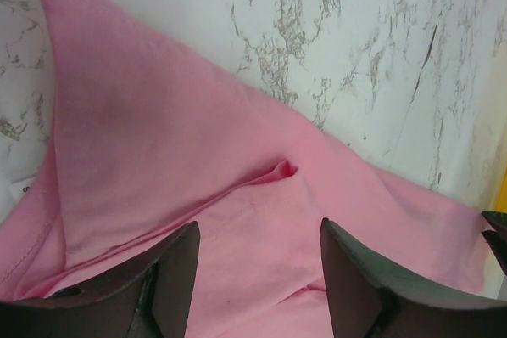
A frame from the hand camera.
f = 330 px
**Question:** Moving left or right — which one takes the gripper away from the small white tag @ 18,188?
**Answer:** right

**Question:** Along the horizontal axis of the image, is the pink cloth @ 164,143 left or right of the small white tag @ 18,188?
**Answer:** right

